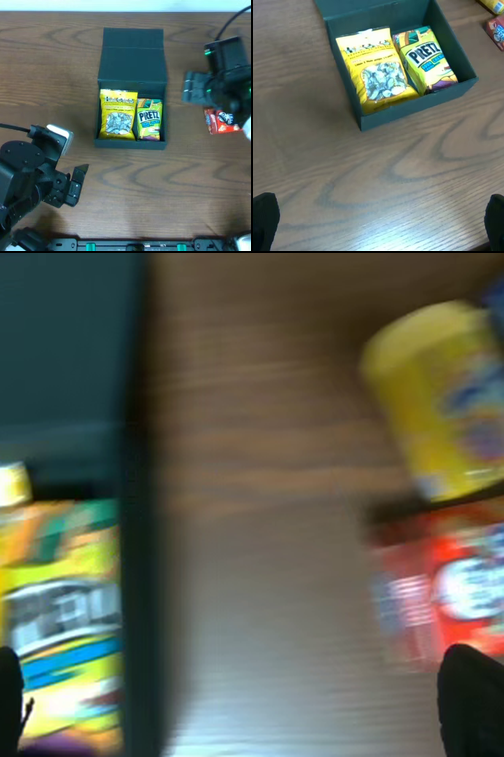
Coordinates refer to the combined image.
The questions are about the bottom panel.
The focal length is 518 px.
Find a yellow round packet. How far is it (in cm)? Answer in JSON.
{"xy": [453, 390], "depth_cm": 24.9}
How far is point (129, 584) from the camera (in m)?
0.255
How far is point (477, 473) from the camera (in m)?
0.248
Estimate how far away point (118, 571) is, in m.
0.243
